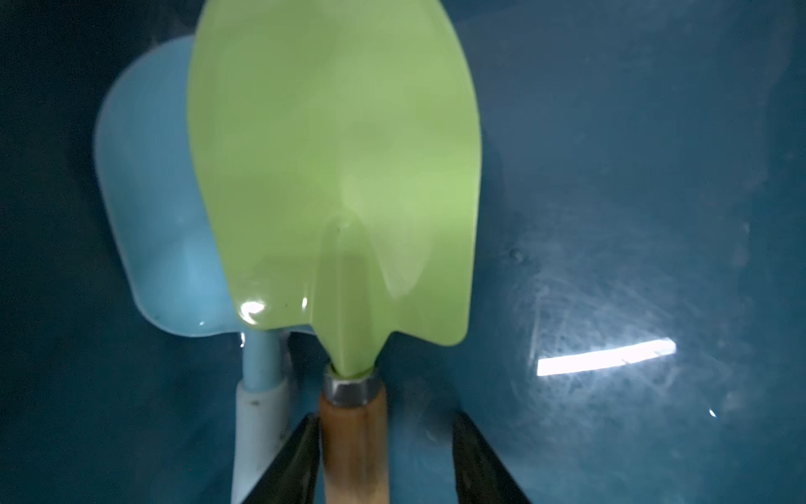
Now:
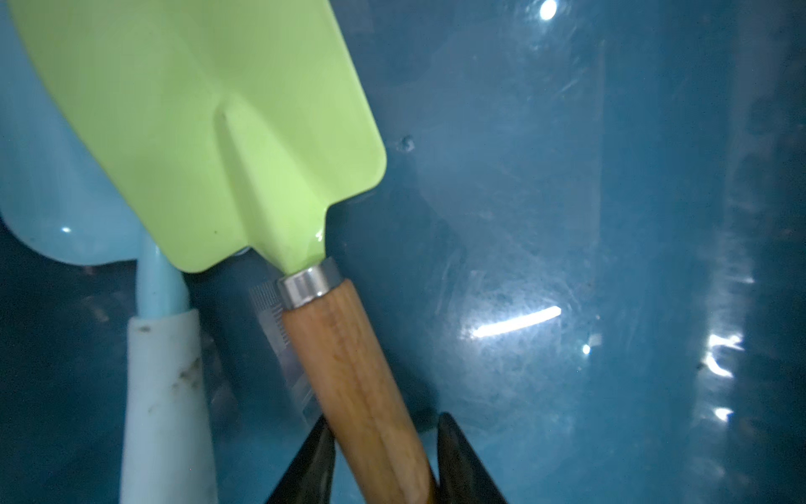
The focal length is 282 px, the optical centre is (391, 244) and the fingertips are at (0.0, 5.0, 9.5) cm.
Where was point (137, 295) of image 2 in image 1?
[244, 367]
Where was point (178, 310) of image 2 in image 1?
[279, 381]
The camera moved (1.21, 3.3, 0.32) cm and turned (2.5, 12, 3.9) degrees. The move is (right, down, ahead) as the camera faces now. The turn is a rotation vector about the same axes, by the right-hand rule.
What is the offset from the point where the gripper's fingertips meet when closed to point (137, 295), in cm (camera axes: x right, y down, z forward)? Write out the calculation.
In image 1: (244, 367)
Lens distortion: small
With the camera's turn undone = (244, 367) rotated by (-2.5, -12, -3.9) degrees = (165, 415)
Disparity in y = 415 − 295 = 120 px
Pixels from centre = 415 − 244 = 171 px
Depth = (focal length × move down − pixels from centre × move ahead) ÷ disparity = (282 × 3.3 − 171 × 0.32) ÷ 120 = (930.6 − 54.72) ÷ 120 = 875.88 ÷ 120 = 7.3 cm
Right of the camera = (x − centre x) × depth ÷ focal length = (137 − 391) × 7.3 ÷ 282 = -6.6 cm
Down from the camera = (y − centre y) × depth ÷ focal length = (295 − 244) × 7.3 ÷ 282 = 1.3 cm
Offset = (right, down, depth) − fingertips = (-6.6, 1.3, 7.3) − (0.0, 5.0, 9.5) = (-6.6, -3.7, -2.2) cm
Would closing now pinch that exact spot? no
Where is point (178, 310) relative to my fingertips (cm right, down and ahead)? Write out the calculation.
In image 1: (279, 381)
Lens distortion: small
With the camera's turn undone = (279, 381) rotated by (-2.5, -12, -3.9) degrees = (211, 424)
Disparity in y = 424 − 310 = 114 px
Pixels from centre = 424 − 244 = 180 px
Depth = (focal length × move down − pixels from centre × move ahead) ÷ disparity = (282 × 3.3 − 180 × 0.32) ÷ 114 = (930.6 − 57.6) ÷ 114 = 873 ÷ 114 = 7.7 cm
Right of the camera = (x − centre x) × depth ÷ focal length = (178 − 391) × 7.7 ÷ 282 = -5.8 cm
Down from the camera = (y − centre y) × depth ÷ focal length = (310 − 244) × 7.7 ÷ 282 = 1.8 cm
Offset = (right, down, depth) − fingertips = (-5.8, 1.8, 7.7) − (0.0, 5.0, 9.5) = (-5.8, -3.2, -1.8) cm
Would closing now pinch that exact spot? no
